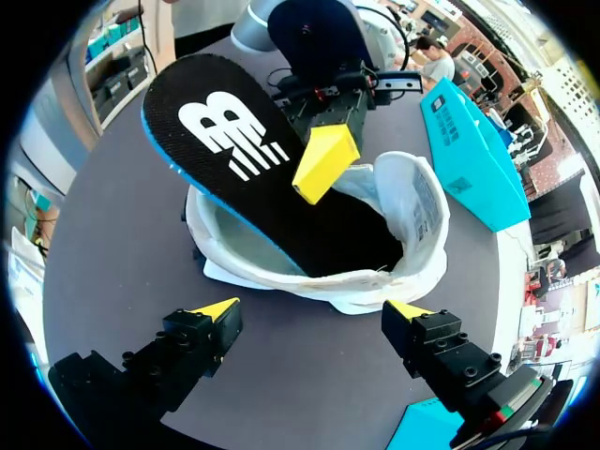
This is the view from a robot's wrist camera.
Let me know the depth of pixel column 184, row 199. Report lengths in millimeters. 192 mm.
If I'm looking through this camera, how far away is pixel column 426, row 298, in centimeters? 25.0 cm.
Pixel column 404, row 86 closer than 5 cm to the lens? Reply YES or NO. NO.
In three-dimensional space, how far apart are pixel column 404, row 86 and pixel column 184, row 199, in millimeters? 240 mm.
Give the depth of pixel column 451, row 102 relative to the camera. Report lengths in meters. 0.315 m.
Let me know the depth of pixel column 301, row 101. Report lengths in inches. 5.1 in.
